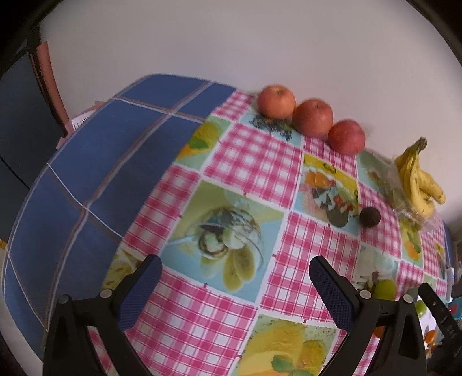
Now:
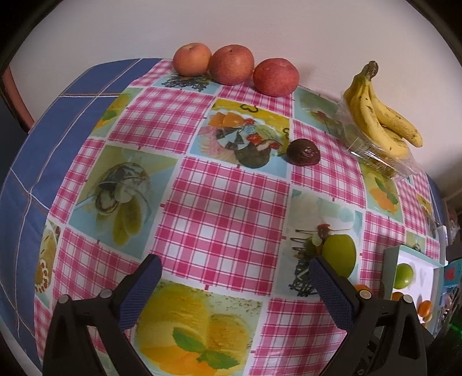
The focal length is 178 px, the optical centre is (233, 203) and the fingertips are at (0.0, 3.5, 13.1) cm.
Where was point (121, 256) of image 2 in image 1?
[234, 300]
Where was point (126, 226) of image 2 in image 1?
[239, 272]
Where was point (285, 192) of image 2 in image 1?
[356, 247]
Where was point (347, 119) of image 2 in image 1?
[397, 185]
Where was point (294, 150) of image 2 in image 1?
[367, 215]
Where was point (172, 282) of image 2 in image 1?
[280, 319]
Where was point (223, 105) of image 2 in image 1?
[311, 161]
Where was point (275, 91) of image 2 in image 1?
[347, 153]
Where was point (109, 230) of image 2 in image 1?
[218, 274]
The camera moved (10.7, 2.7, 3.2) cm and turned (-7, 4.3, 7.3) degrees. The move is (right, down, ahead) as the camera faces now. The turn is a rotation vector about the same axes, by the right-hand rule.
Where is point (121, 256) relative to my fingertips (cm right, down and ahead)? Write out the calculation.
Match in image 1: (234, 300)
Lens distortion: too large to triangulate
Depth ≈ 14.2 cm
Right of the camera ≈ -11.0 cm
Down from the camera ≈ 5.2 cm
From the fingertips = (right, down, depth) − fingertips = (-11.0, 5.2, 14.2) − (0.0, 3.5, 13.1) = (-11.0, 1.7, 1.1) cm
Between the fingers? no
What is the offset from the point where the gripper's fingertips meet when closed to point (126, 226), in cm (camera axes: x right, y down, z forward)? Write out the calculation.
Match in image 1: (239, 272)
Lens distortion: too large to triangulate
Depth ≈ 15.3 cm
Right of the camera ≈ -10.7 cm
Down from the camera ≈ 2.3 cm
From the fingertips = (right, down, depth) − fingertips = (-10.7, 2.3, 15.3) − (0.0, 3.5, 13.1) = (-10.7, -1.2, 2.2) cm
Between the fingers? no
